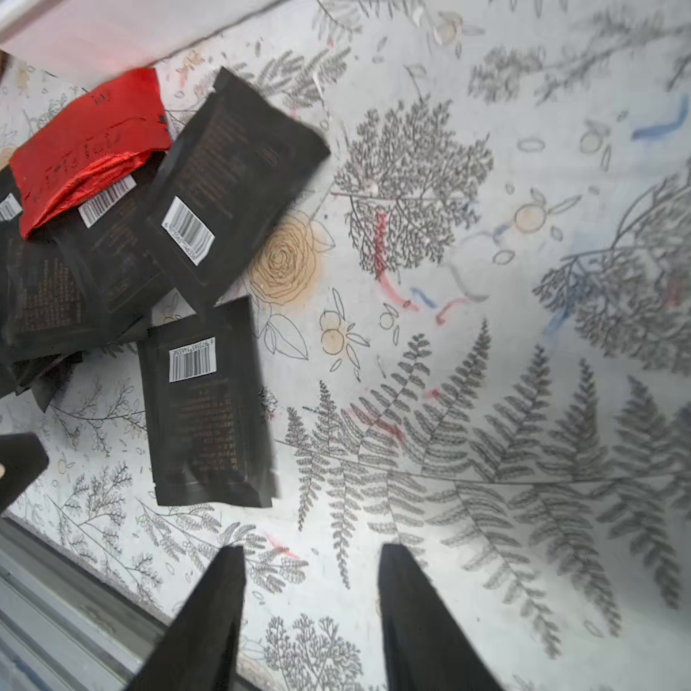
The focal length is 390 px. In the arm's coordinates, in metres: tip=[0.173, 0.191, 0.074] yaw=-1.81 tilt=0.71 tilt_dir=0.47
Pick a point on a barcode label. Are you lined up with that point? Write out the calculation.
Barcode label: at (192, 236)
Spot straight below the gripper: (393, 494)
Error right in the picture ≈ -0.093 m
Error up in the picture ≈ 0.104 m
Picture right, in the arm's axes = (cos(yaw), sin(yaw)) = (cos(-1.81), sin(-1.81)) = (-0.237, -0.972)
Picture up, in the arm's axes = (-sin(yaw), cos(yaw)) = (0.972, -0.237)
Move = error right × picture right + error up × picture up = -0.093 × (-0.237, -0.972) + 0.104 × (0.972, -0.237) = (0.123, 0.066) m
New position = tip + move = (0.173, 0.191) + (0.123, 0.066) = (0.296, 0.257) m
Distance to move = √(0.123² + 0.066²) = 0.140 m
Lined up (within 0.02 m)? 0.140 ≥ 0.02, so no
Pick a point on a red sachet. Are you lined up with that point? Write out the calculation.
Red sachet: at (103, 135)
Spot straight below the gripper: (393, 494)
Error right in the picture ≈ -0.143 m
Error up in the picture ≈ 0.157 m
Picture right, in the arm's axes = (cos(yaw), sin(yaw)) = (cos(-1.81), sin(-1.81)) = (-0.237, -0.972)
Picture up, in the arm's axes = (-sin(yaw), cos(yaw)) = (0.972, -0.237)
Move = error right × picture right + error up × picture up = -0.143 × (-0.237, -0.972) + 0.157 × (0.972, -0.237) = (0.186, 0.102) m
New position = tip + move = (0.173, 0.191) + (0.186, 0.102) = (0.359, 0.293) m
Distance to move = √(0.186² + 0.102²) = 0.212 m
Lined up (within 0.02 m)? 0.212 ≥ 0.02, so no
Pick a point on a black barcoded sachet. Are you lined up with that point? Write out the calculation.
Black barcoded sachet: at (199, 358)
Spot straight below the gripper: (393, 494)
Error right in the picture ≈ -0.097 m
Error up in the picture ≈ 0.049 m
Picture right, in the arm's axes = (cos(yaw), sin(yaw)) = (cos(-1.81), sin(-1.81)) = (-0.237, -0.972)
Picture up, in the arm's axes = (-sin(yaw), cos(yaw)) = (0.972, -0.237)
Move = error right × picture right + error up × picture up = -0.097 × (-0.237, -0.972) + 0.049 × (0.972, -0.237) = (0.071, 0.083) m
New position = tip + move = (0.173, 0.191) + (0.071, 0.083) = (0.244, 0.274) m
Distance to move = √(0.071² + 0.083²) = 0.109 m
Lined up (within 0.02 m)? 0.109 ≥ 0.02, so no
